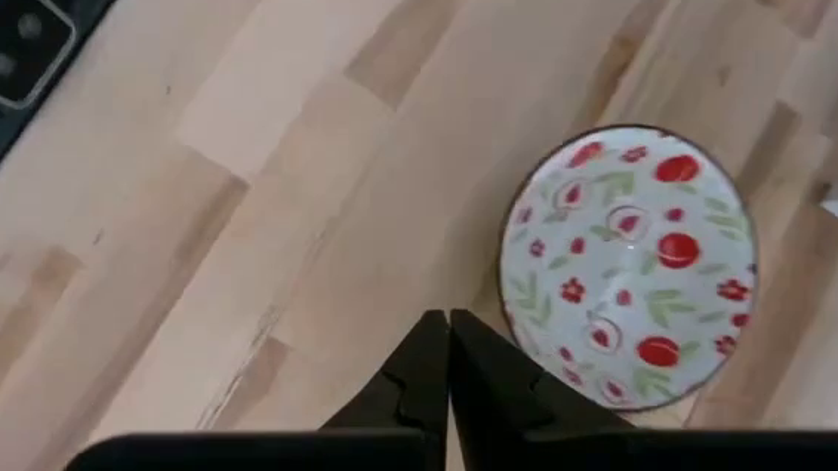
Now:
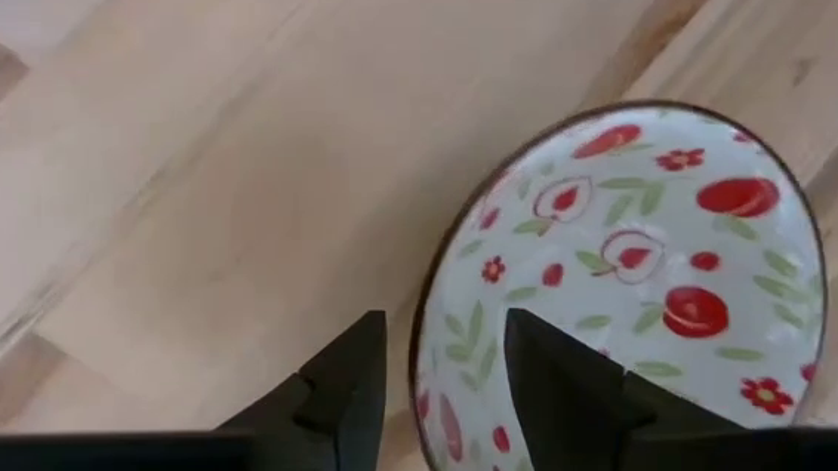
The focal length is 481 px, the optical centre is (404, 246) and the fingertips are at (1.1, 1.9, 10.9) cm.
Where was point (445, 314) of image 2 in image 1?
[512, 281]
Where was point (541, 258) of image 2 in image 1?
[567, 235]
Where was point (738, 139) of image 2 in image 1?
[661, 137]
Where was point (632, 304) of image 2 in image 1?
[637, 254]
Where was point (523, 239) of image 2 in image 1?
[551, 225]
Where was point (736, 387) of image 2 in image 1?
[715, 291]
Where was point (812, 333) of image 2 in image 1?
[748, 243]
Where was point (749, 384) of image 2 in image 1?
[722, 286]
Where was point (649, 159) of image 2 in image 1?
[615, 158]
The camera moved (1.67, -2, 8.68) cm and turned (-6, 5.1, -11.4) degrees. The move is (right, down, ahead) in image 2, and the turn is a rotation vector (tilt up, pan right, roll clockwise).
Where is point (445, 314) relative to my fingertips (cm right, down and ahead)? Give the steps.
Same point in image 1: (512, 281)
Lens distortion: small
Corrected for the turn = (512, 281) rotated by (6, -5.1, 11.4) degrees = (464, 247)
Disparity in y = 247 - 314 = -67 px
Pixels from centre = 247 - 246 = 1 px
Depth = (focal length · move down - pixels from centre · move ahead) / disparity = (481 · (-2) - 1 · 8.68) / (-67) = (-962 - 8.68) / (-67) = -970.68 / (-67) = 14.5 cm
Right of the camera = (x - centre x) · depth / focal length = (445 - 404) · 14.5 / 481 = 1.2 cm
Down from the camera = (y - centre y) · depth / focal length = (314 - 246) · 14.5 / 481 = 2.0 cm
From the fingertips = (right, down, depth) - fingertips = (1.2, 2.0, 14.5) - (1.1, 1.9, 10.9) = (0.1, 0.1, 3.6) cm
Between the fingers? no
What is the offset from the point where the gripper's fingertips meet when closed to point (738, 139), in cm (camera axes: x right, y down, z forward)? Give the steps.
Same point in image 1: (661, 137)
Lens distortion: small
Corrected for the turn = (661, 137) rotated by (6, -5.1, 11.4) degrees = (634, 137)
Disparity in x = 634 - 738 = -104 px
Pixels from centre = 634 - 404 = 230 px
Depth = (focal length · move right - pixels from centre · move ahead) / disparity = (481 · 1.67 - 230 · 8.68) / (-104) = (803.27 - 1996.4) / (-104) = -1193.13 / (-104) = 11.5 cm
Right of the camera = (x - centre x) · depth / focal length = (738 - 404) · 11.5 / 481 = 8.0 cm
Down from the camera = (y - centre y) · depth / focal length = (139 - 246) · 11.5 / 481 = -2.6 cm
From the fingertips = (right, down, depth) - fingertips = (8.0, -2.6, 11.5) - (1.1, 1.9, 10.9) = (6.9, -4.5, 0.6) cm
Between the fingers? no
